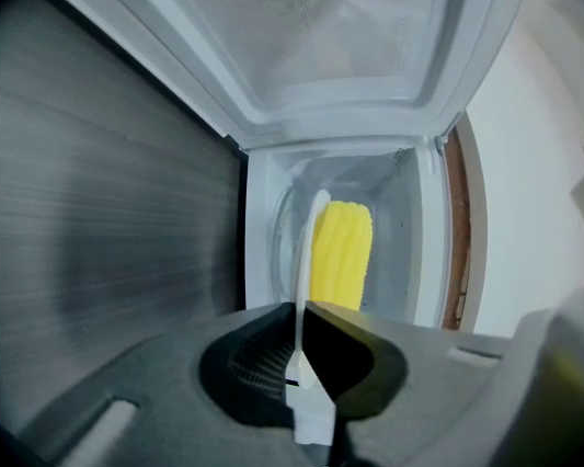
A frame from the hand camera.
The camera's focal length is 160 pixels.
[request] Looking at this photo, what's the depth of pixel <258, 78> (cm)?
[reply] 9.4 cm
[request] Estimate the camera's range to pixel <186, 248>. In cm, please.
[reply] 13.8 cm
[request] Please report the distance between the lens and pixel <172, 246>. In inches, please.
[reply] 4.9 in
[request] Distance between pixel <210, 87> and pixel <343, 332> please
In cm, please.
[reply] 18.3 cm
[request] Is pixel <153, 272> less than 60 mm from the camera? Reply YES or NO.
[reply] NO
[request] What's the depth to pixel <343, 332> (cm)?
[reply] 7.0 cm
